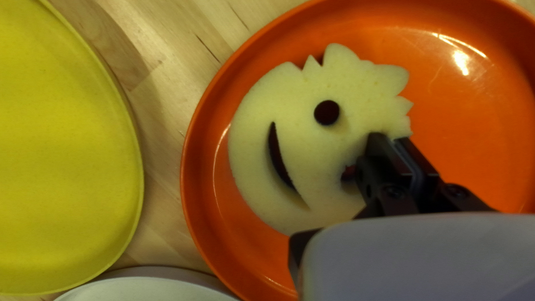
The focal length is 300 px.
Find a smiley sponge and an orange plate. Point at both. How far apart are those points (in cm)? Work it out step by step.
Smiley sponge: at (311, 111), depth ≈ 15.6 cm
Orange plate: at (459, 41), depth ≈ 17.1 cm
Difference in the image plane ≈ 9.8 cm
Depth difference = 17.1 - 15.6 = 1.5 cm
Total distance = √(difference in the image plane² + depth difference²) = √(9.8² + 1.5²) = 9.9 cm
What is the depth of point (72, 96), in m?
0.196
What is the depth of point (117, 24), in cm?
18.0
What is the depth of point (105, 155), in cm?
21.1
